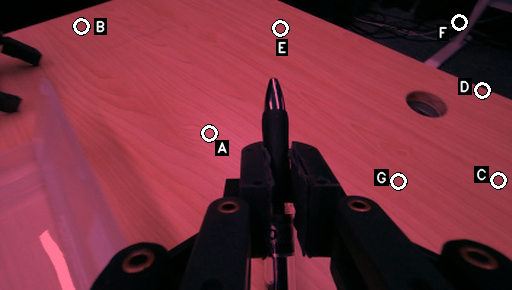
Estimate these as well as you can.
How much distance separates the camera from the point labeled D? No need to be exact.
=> 35 cm
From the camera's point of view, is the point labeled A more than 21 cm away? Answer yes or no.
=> yes
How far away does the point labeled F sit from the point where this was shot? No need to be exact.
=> 172 cm
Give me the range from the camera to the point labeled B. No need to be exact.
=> 44 cm
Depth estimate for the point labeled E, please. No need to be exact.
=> 44 cm
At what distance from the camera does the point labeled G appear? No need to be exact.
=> 26 cm
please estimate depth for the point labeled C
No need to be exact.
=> 26 cm
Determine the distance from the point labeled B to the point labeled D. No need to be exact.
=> 61 cm
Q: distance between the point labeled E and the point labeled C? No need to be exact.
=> 35 cm
